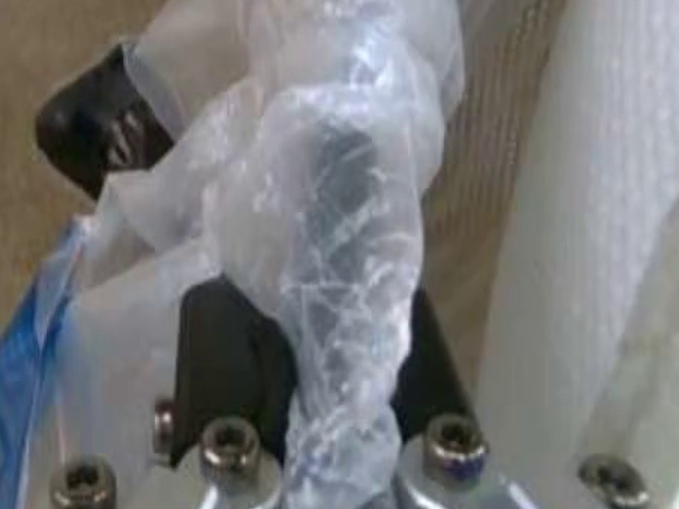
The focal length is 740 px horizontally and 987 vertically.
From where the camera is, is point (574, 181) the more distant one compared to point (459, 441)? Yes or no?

yes

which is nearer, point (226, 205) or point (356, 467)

point (356, 467)

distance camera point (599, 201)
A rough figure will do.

0.13 metres

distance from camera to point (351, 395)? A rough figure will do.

0.11 metres

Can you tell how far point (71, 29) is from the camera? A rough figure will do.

0.68 metres

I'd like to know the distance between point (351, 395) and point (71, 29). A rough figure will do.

0.65 metres

